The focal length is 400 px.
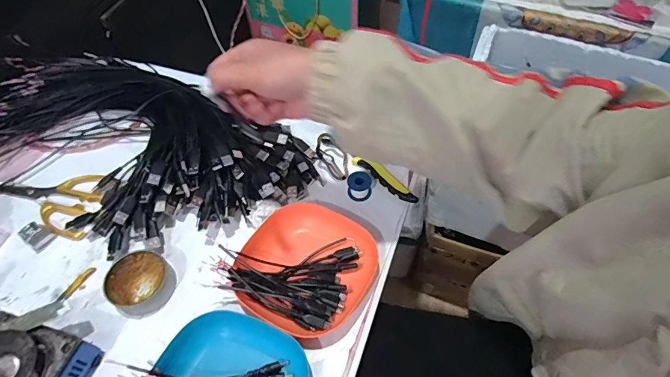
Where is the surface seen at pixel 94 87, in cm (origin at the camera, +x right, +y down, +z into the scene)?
(-34.7, -14.7, 60.4)

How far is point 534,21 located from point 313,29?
53.7 cm

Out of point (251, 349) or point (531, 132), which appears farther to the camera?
point (251, 349)

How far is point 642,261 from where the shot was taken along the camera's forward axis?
0.217 meters

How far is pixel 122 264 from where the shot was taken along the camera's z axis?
45.5cm

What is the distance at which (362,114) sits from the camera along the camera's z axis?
1.106ft

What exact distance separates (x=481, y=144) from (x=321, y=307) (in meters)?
0.227

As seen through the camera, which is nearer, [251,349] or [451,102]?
[451,102]

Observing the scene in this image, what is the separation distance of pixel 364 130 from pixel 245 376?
0.257 m

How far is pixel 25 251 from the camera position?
497mm

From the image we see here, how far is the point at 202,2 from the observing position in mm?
871

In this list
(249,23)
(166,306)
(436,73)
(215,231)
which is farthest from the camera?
(249,23)

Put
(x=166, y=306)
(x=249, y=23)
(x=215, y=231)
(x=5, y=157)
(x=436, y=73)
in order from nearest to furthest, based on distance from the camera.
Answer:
(x=436, y=73)
(x=166, y=306)
(x=215, y=231)
(x=5, y=157)
(x=249, y=23)

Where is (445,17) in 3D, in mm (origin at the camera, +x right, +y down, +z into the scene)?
(210, -324, 745)

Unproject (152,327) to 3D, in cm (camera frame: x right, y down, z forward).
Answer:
(-19.1, 14.6, 43.6)

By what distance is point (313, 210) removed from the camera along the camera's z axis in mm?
471

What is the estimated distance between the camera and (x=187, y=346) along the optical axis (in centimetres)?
39.7

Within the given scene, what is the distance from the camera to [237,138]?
51.9 centimetres

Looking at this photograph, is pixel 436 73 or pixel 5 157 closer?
pixel 436 73

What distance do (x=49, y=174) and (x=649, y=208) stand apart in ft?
2.164

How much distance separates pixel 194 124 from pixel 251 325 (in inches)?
10.41

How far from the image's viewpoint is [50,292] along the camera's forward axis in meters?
0.458

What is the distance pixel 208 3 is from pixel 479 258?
77.3 centimetres
